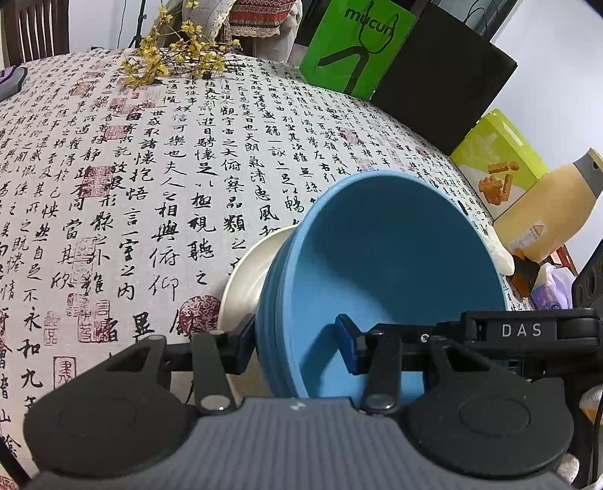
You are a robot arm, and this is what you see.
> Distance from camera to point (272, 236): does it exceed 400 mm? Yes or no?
no
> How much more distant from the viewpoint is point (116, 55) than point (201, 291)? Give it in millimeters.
188
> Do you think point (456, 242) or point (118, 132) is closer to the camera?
point (456, 242)
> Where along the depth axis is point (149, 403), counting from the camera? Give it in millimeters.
53
